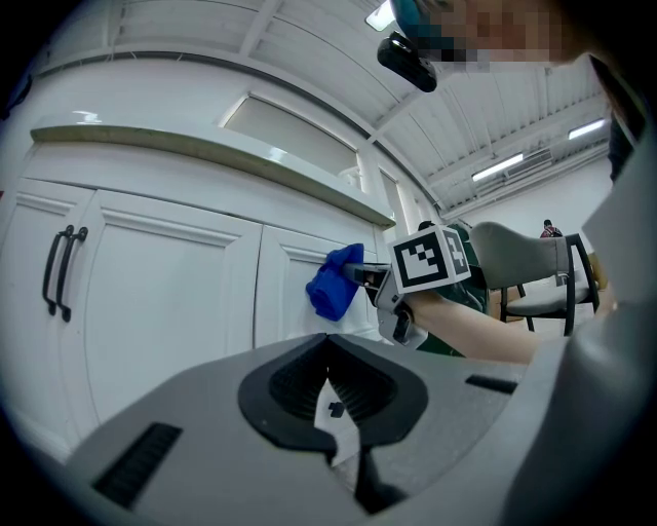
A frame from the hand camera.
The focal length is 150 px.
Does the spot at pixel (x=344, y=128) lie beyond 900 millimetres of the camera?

Yes

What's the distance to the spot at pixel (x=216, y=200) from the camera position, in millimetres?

201 millimetres

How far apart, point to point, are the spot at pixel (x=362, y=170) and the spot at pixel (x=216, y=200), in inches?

81.1 inches

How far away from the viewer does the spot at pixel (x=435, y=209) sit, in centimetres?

332.5 centimetres

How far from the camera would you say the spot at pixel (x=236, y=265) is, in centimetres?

20.2 centimetres

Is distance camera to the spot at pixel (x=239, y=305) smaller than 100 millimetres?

No

